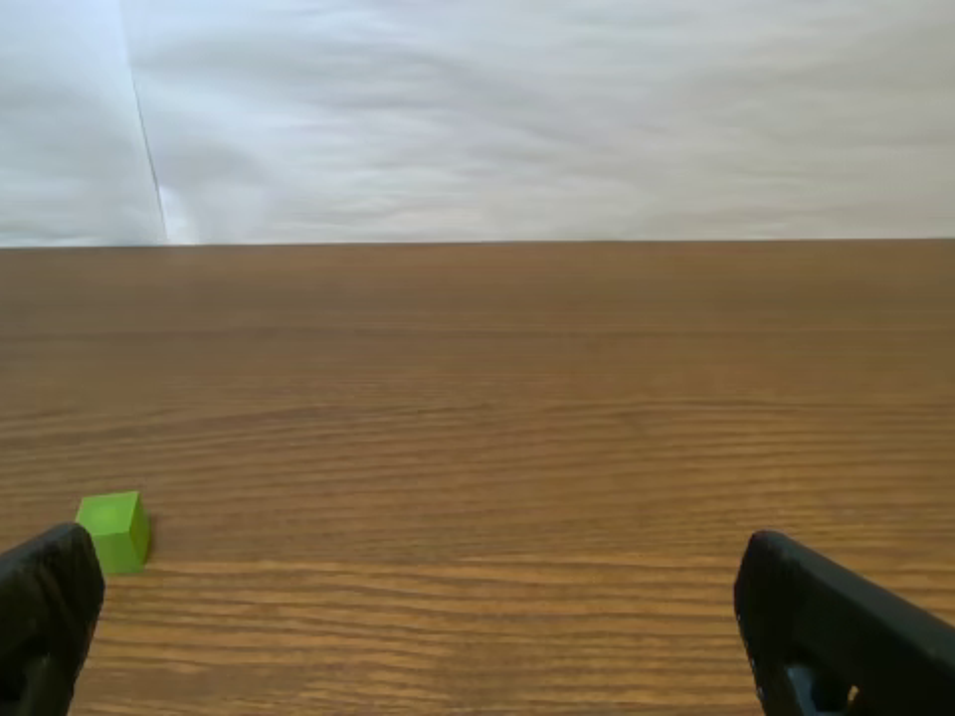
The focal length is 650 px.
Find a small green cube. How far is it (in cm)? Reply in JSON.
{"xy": [110, 514], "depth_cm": 30.1}
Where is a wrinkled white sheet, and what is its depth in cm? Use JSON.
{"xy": [363, 120], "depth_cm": 56.3}
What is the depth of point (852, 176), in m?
0.593
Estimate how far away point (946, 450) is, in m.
0.374
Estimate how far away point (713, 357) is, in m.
0.458
